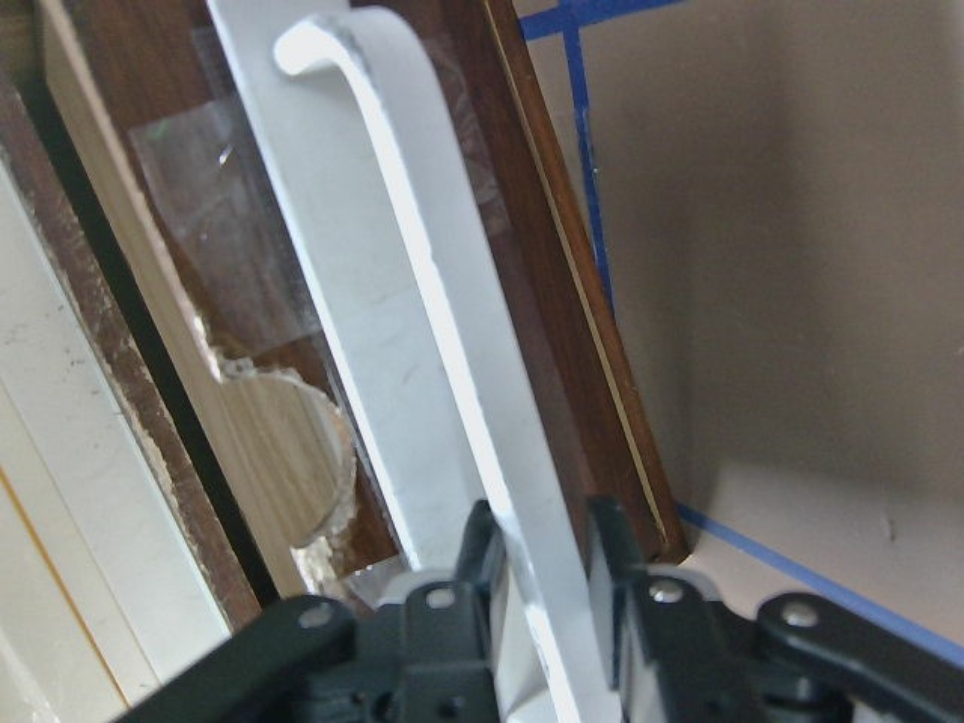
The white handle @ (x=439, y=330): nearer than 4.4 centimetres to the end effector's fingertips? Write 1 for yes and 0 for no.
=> 0
